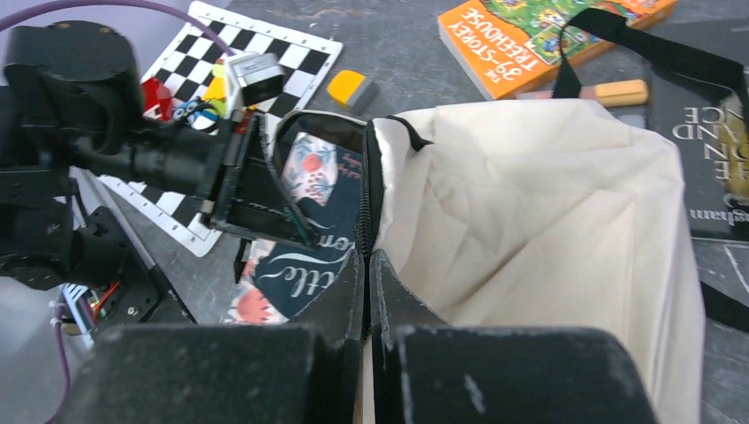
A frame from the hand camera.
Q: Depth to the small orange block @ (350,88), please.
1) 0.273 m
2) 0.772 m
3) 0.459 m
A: 3
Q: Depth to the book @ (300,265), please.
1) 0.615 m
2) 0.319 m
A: 2
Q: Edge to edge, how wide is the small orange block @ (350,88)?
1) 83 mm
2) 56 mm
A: 2
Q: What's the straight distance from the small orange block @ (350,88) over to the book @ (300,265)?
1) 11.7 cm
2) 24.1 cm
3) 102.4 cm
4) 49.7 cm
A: 2
